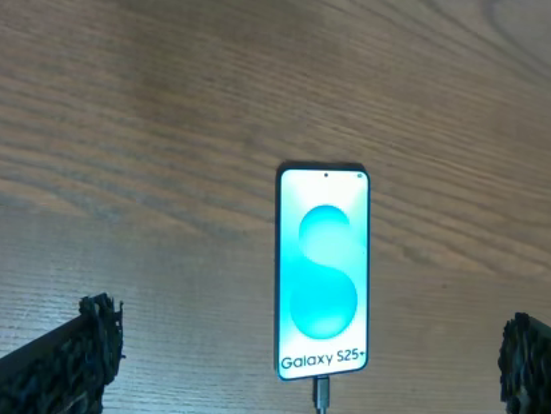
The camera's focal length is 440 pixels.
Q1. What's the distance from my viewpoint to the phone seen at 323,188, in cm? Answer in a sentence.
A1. Measured from the camera, the phone seen at 323,188 is 33 centimeters away.

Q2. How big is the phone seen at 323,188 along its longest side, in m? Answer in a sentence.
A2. Measured end to end, the phone seen at 323,188 is approximately 0.16 meters.

